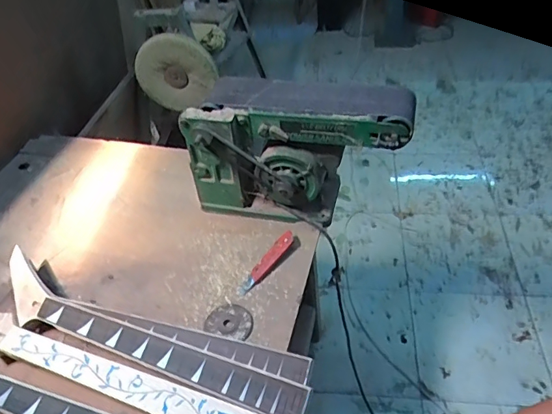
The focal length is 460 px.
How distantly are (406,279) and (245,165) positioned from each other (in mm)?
980

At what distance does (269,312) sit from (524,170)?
4.948ft

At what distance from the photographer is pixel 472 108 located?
6.910ft

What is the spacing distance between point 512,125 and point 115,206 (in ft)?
5.876

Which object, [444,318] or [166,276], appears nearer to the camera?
[166,276]

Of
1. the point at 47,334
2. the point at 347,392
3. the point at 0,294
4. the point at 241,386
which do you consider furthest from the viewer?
the point at 347,392

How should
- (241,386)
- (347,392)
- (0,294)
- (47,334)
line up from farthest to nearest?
(347,392) > (0,294) > (47,334) > (241,386)

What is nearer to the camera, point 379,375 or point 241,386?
point 241,386

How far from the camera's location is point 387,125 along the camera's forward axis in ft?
2.639

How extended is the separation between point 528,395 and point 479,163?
0.993 m

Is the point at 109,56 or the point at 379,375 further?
the point at 109,56

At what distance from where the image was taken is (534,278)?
1.583 metres

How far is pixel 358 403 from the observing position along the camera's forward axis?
4.632ft

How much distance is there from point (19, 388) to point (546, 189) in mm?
1861

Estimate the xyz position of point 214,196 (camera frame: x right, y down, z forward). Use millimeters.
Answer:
(-136, -22, 1026)

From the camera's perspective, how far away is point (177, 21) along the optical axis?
150.2 cm

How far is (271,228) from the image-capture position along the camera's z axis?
1004 millimetres

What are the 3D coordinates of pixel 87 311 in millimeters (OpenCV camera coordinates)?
(-335, 186, 826)

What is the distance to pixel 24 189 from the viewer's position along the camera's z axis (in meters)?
1.164

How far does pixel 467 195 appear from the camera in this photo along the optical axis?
187.5 centimetres

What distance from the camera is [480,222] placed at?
177.2 cm

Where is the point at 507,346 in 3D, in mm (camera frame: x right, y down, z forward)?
(733, 442, 1472)

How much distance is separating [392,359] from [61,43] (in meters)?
1.426
